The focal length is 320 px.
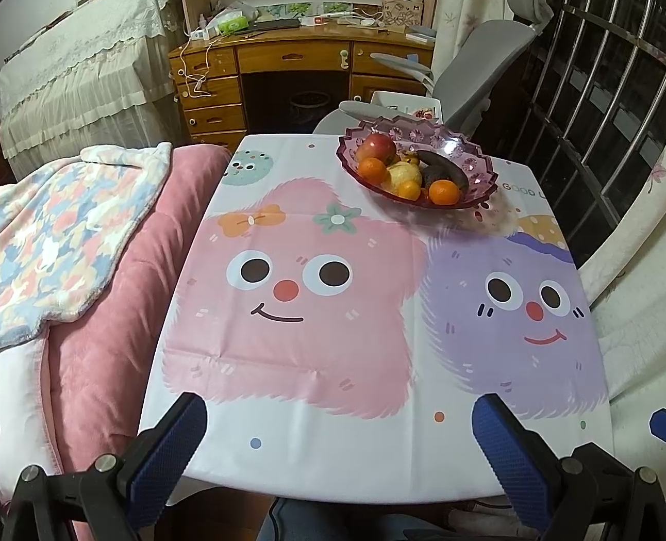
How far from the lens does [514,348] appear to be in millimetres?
366

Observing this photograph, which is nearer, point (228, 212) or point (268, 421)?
point (268, 421)

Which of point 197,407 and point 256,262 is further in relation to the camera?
point 256,262

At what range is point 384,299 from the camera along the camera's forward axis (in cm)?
40.9

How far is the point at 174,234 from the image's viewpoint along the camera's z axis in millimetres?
681

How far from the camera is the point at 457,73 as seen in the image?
789 mm

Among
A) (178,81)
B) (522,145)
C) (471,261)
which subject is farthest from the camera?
(178,81)

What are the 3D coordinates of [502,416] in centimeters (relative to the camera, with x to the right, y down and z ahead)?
(5.5, 4.6, 8.4)

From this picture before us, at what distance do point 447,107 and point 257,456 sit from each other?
3.218ft

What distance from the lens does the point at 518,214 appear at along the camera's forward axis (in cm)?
51.8

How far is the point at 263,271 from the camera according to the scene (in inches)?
17.13

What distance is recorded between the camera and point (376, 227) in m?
0.484

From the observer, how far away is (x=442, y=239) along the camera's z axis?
1.551 feet

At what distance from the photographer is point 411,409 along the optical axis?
32.6 cm

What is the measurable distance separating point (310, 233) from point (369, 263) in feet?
0.336

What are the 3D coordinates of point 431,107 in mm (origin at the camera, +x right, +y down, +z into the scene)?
(347, -597, 1003)

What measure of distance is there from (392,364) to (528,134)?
0.917 m

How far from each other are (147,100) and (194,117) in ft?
0.885

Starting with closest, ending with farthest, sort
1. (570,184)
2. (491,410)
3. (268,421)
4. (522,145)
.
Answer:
(491,410) < (268,421) < (570,184) < (522,145)

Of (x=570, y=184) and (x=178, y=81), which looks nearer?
(x=570, y=184)

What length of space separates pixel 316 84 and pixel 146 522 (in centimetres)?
195.9

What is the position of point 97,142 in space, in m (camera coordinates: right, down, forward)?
(-1.270, -0.744, 1.273)

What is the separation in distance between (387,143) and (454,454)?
0.452 meters
